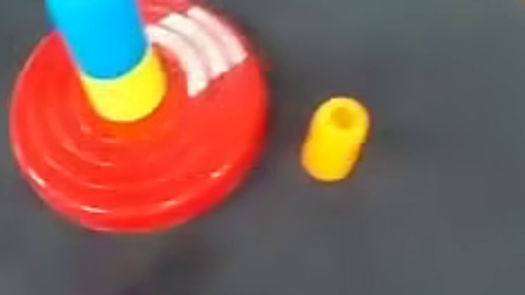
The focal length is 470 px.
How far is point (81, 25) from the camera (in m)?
0.206
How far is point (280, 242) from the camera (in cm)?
27.7
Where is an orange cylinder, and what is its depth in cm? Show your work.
Location: (336, 139)
Endpoints: (310, 131), (361, 147)
Size in the image = √((361 − 310)² + (147 − 131)²) = 53 px
Actual size ≈ 3.0 cm
Distance = focal length × actual size / size in the image = 470 × 3.0 / 53 = 26.6 cm
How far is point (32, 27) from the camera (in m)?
0.349
